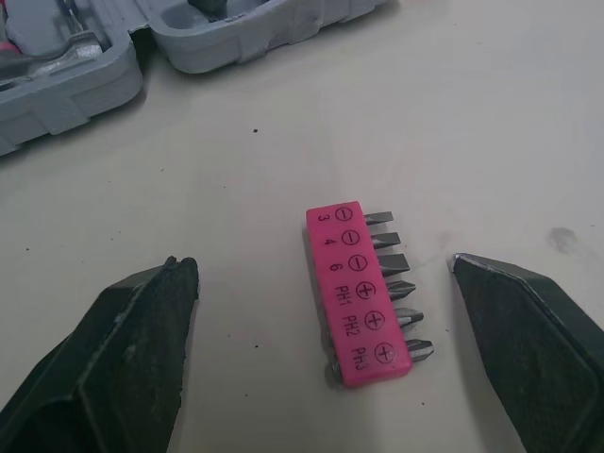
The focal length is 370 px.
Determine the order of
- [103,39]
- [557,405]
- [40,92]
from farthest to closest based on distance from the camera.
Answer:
[103,39] > [40,92] > [557,405]

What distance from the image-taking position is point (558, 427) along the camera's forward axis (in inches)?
2.42

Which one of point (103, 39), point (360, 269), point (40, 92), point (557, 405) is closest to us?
point (557, 405)

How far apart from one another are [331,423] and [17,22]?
0.195 meters

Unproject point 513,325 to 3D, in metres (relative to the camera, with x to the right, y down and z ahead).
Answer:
(0.042, 0.020, 0.073)

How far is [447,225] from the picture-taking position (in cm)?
10.6

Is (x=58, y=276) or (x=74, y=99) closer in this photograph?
(x=58, y=276)

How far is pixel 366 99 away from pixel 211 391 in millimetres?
108

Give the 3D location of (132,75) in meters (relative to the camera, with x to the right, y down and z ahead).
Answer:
(-0.063, -0.054, 0.135)

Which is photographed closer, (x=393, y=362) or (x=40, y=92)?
(x=393, y=362)

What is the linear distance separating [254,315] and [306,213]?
0.031 m

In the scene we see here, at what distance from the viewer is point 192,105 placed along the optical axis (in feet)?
0.459

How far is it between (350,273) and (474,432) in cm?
4.3

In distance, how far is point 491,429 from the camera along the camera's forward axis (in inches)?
3.08

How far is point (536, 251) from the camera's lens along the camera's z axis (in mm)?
100

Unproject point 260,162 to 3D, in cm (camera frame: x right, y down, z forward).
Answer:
(-1.5, -2.0, 12.3)

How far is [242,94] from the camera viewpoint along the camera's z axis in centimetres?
14.1

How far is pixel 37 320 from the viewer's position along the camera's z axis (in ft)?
0.321

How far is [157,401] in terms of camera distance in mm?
69

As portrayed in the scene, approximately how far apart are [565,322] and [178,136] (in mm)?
122

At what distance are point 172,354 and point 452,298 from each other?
0.227 ft

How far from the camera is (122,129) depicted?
0.135 m

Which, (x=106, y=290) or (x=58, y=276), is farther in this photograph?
(x=58, y=276)
